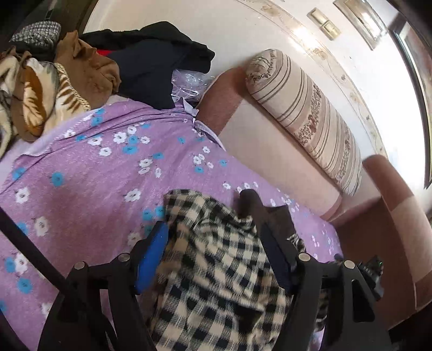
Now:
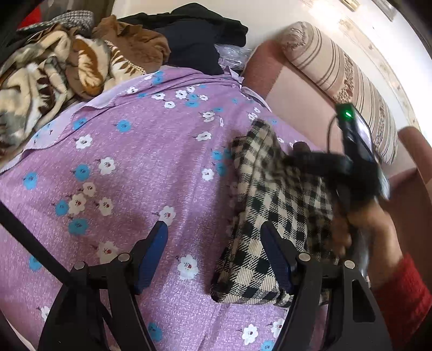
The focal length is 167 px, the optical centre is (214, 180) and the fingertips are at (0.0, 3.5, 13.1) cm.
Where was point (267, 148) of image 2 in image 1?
[198, 208]
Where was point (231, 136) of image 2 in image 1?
[167, 189]
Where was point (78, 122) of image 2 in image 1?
[17, 172]
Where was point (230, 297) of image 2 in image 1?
out of view
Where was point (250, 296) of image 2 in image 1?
out of view
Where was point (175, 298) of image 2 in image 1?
out of view
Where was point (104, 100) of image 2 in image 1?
[41, 146]
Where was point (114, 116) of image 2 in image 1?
[49, 166]
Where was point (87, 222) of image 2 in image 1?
[30, 282]
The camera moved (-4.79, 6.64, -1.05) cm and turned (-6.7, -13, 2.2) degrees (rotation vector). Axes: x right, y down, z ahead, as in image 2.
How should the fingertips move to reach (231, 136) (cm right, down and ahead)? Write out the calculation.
Same point in image 1: (167, 189)
Lens distortion: too large to triangulate
Estimated depth ≈ 30.8 cm
Right of the camera ≈ 3.2 cm
Down from the camera ≈ -8.4 cm
From the fingertips = (right, down, depth) - fingertips = (3.2, -8.4, 30.8) - (0.0, 3.5, 13.1) = (3.2, -11.9, 17.7) cm
Between the fingers? no
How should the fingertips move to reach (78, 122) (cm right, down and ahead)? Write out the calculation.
Same point in image 1: (17, 172)
Lens distortion: too large to triangulate
Estimated depth ≈ 17.1 cm
Right of the camera ≈ -19.8 cm
Down from the camera ≈ -8.4 cm
From the fingertips = (right, down, depth) - fingertips = (-19.8, -8.4, 17.1) - (0.0, 3.5, 13.1) = (-19.8, -11.9, 4.0) cm
Between the fingers? no
